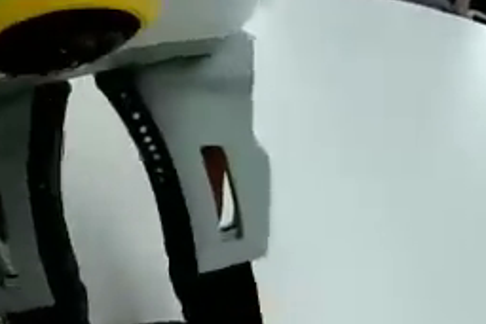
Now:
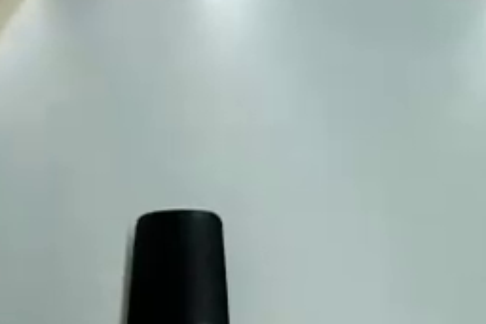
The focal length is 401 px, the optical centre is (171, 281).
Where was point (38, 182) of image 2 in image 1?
hidden
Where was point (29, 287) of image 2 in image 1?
out of view
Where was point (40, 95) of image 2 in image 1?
hidden
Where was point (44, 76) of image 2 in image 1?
hidden
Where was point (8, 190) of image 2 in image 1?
hidden
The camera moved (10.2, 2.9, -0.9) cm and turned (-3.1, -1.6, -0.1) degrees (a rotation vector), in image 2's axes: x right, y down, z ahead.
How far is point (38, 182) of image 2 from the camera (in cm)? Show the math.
Match in image 1: hidden, so can't triangulate
Depth ~ 21.1 cm
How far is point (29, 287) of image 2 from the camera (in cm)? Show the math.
Match in image 1: out of view, so can't triangulate
Depth ~ 17.5 cm
